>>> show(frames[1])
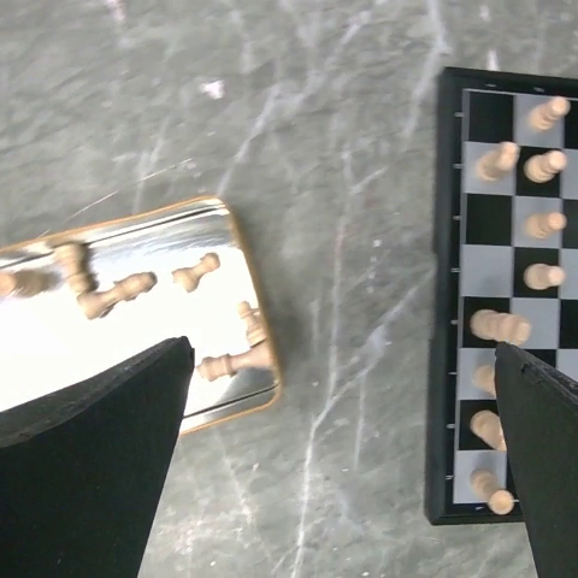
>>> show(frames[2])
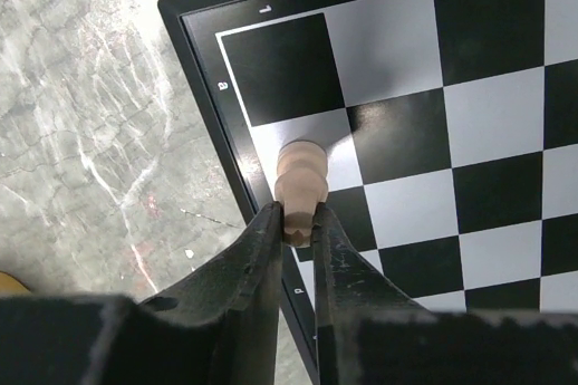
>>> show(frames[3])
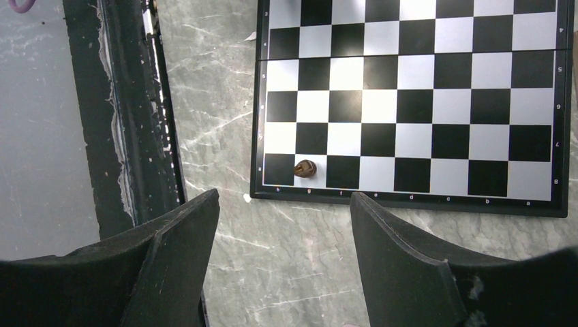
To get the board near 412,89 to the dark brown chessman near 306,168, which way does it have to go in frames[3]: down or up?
down
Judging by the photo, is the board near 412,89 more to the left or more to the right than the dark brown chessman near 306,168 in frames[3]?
right
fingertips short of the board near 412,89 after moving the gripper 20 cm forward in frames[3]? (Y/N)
N
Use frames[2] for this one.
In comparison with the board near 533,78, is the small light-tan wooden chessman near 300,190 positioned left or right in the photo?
left
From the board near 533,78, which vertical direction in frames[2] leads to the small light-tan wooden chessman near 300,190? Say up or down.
down
